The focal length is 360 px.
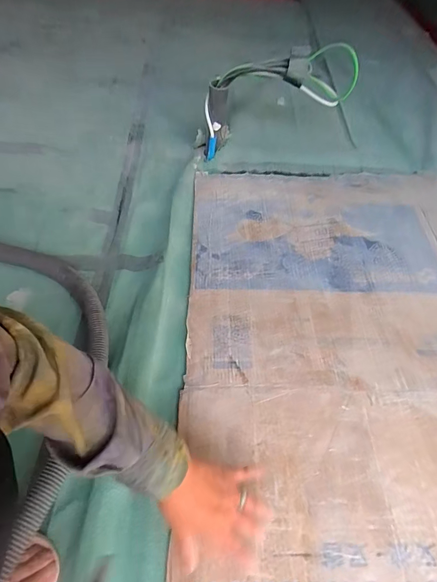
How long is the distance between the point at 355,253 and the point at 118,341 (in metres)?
0.569

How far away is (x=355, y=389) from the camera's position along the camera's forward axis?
65.1cm

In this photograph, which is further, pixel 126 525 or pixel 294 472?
pixel 294 472

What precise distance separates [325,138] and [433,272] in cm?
65.7

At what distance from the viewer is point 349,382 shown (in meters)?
0.658

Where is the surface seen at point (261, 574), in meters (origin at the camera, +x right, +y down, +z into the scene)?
(0.059, 0.387, 0.494)

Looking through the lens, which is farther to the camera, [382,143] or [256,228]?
[382,143]

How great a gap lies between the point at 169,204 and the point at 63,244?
270mm

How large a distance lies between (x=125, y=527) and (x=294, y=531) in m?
0.242

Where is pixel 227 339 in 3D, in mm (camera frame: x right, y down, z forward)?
(18, 94, 700)

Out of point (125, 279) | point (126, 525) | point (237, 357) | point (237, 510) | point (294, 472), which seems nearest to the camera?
point (237, 510)

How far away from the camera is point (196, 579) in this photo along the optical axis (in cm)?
48.6

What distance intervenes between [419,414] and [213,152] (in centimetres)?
79.6

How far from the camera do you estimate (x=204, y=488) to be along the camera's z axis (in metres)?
0.441

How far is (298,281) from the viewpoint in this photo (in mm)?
796

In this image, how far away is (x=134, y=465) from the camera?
0.390 metres

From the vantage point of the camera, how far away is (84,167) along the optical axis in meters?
1.022

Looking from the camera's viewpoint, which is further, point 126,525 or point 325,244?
point 325,244

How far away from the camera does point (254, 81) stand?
1.128 metres

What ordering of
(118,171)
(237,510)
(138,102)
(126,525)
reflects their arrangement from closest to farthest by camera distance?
(237,510)
(126,525)
(118,171)
(138,102)

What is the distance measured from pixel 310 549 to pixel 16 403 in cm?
45.1

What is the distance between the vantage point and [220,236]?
33.82 inches

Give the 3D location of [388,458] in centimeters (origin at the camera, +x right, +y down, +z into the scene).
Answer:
(27.6, 27.1, 58.6)
